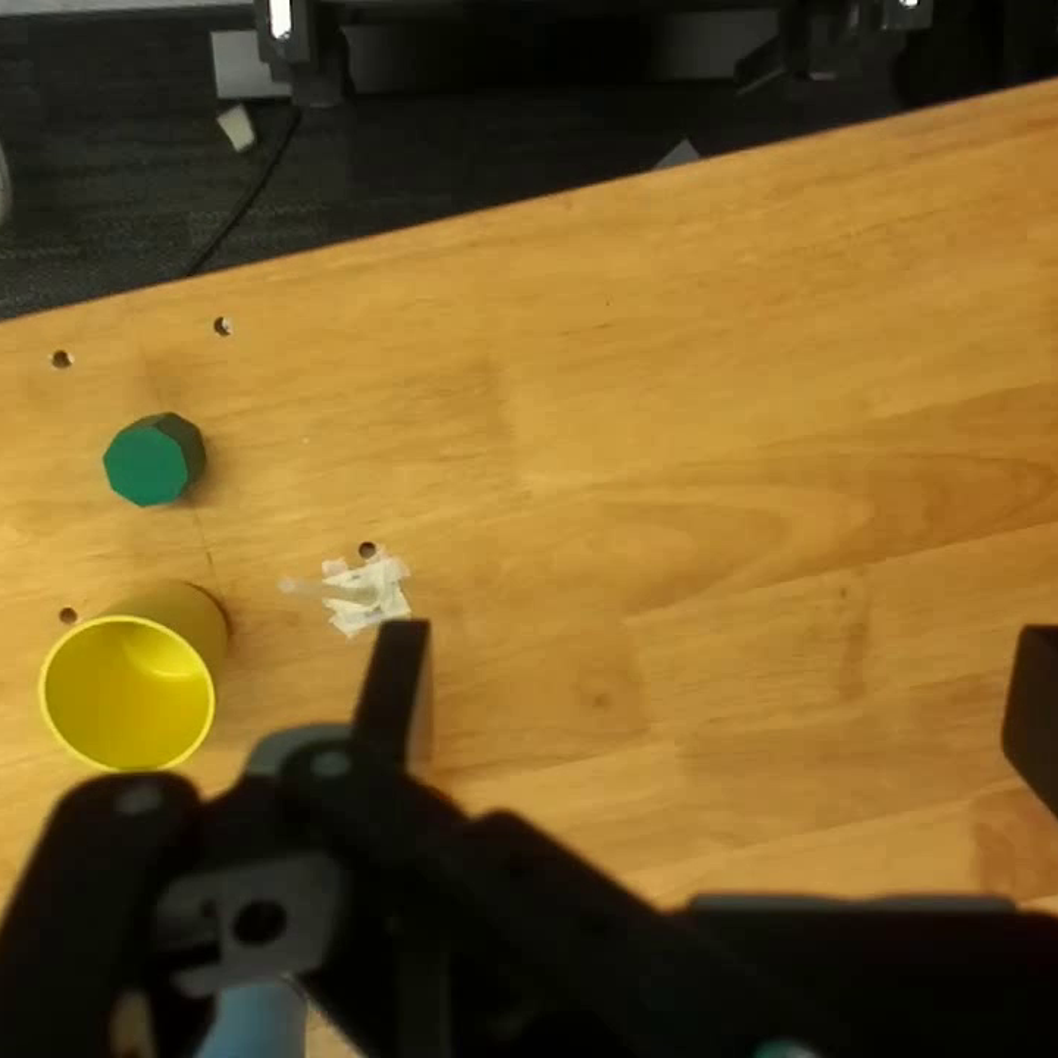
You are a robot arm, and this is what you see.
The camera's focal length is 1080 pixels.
Ranked by vertical place in the image, with rank 1 nearest the top edge, which of the yellow cup or the green block at pixel (153, 457) has the lower-numbered rank?
Answer: The green block
If the camera pans steadily, which direction, left or right, keeps the yellow cup in view the longest?
Answer: Left
Suppose you tipped the photo onto its side so its top edge faced right. Which of the yellow cup or the green block at pixel (153, 457) would sit nearer the left edge?
Answer: The yellow cup
